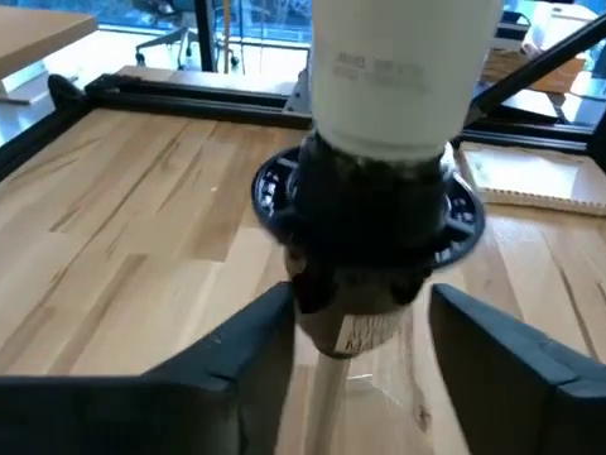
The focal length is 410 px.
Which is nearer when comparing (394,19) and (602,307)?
(394,19)

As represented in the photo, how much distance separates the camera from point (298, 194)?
8.6cm

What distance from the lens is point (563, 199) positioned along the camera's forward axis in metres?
0.448

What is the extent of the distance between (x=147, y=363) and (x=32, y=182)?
27.0 centimetres

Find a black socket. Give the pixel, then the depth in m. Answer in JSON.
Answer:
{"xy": [369, 240], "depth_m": 0.081}

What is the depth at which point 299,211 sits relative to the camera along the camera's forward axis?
0.282ft

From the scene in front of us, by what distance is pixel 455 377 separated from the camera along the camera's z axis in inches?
3.35

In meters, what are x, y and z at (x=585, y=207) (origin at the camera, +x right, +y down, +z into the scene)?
(0.316, -0.022, 0.444)

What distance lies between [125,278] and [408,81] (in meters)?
0.326

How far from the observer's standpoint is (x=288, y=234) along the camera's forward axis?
84 mm

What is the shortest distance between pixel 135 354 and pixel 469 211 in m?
0.264

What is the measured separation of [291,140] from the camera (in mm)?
560

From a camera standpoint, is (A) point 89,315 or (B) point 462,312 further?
(A) point 89,315

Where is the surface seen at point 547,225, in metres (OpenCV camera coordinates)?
(0.264, -0.002, 0.431)

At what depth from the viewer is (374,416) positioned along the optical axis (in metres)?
0.261

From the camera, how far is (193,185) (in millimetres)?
460

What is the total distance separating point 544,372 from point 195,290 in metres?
0.306

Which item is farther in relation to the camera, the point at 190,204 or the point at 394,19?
the point at 190,204
